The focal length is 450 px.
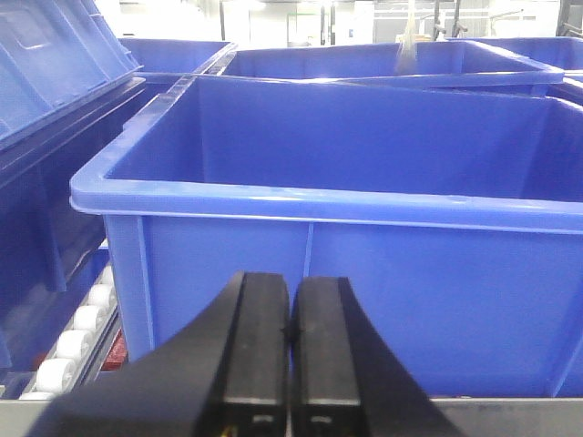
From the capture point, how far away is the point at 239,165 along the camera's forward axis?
1.983 feet

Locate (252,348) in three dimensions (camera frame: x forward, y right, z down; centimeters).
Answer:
(8.6, -0.5, 2.9)

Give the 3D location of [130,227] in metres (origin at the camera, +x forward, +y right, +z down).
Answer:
(0.270, -0.090, 0.017)

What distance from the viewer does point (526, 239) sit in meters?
0.276

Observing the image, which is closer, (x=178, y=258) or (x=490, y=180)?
(x=178, y=258)

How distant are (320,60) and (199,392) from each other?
889mm

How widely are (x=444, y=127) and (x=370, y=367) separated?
554mm

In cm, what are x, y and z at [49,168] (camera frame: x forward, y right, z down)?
(43.4, -22.2, -2.9)

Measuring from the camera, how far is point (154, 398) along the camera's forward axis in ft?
0.205

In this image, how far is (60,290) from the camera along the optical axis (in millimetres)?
460

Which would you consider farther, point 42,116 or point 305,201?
point 42,116

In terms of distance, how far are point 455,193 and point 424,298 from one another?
35.6 centimetres

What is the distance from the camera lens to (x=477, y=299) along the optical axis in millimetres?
298

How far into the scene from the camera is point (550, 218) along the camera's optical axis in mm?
262

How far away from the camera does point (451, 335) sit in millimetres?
311

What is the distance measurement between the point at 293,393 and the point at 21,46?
451 mm

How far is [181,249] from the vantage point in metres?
0.279

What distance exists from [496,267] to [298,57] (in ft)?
2.287

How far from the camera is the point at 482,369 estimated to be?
12.80 inches

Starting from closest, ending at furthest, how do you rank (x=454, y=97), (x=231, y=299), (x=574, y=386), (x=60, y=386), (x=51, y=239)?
(x=231, y=299) → (x=574, y=386) → (x=60, y=386) → (x=51, y=239) → (x=454, y=97)

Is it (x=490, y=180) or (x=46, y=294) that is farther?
(x=490, y=180)

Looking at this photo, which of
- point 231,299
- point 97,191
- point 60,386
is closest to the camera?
point 231,299

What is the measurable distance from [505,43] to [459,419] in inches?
41.02
